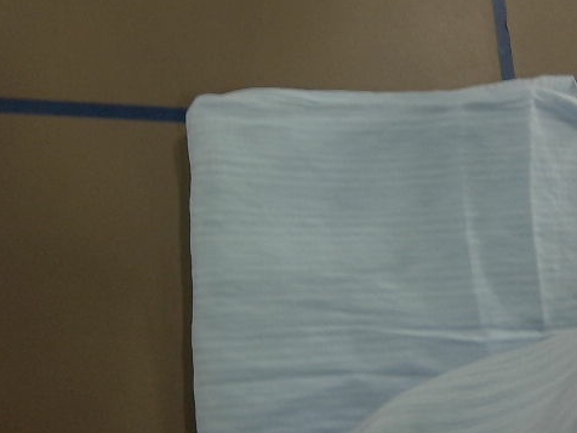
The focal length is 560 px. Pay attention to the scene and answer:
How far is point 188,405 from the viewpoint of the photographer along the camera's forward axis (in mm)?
314

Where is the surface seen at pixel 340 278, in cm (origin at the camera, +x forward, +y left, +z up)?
(33.4, -3.1, -3.7)

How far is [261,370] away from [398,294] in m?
0.091

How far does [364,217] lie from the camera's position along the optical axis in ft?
1.132

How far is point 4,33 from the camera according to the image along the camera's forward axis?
14.41 inches

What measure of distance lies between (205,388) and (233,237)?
86 millimetres

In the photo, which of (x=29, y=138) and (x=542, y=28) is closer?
(x=29, y=138)

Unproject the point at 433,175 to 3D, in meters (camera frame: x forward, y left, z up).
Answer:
(0.354, -0.092, 0.026)

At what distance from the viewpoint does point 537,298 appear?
1.108 feet

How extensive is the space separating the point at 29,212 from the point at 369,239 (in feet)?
0.656

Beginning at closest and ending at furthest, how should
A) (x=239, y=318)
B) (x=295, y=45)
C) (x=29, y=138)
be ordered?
(x=239, y=318), (x=29, y=138), (x=295, y=45)

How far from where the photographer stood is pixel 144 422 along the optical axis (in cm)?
31.1

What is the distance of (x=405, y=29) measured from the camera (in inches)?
15.08

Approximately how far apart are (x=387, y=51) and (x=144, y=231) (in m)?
0.197

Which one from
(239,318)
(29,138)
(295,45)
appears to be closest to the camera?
(239,318)

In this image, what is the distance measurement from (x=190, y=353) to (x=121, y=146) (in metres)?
0.132

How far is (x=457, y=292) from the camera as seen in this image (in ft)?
1.103

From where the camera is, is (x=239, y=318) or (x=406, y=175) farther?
(x=406, y=175)

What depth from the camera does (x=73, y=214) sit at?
0.339m

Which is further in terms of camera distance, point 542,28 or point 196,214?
point 542,28

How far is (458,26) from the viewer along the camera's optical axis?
1.266ft

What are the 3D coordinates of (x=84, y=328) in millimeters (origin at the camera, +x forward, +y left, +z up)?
(323, 113, -62)

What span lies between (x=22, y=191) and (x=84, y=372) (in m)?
0.112
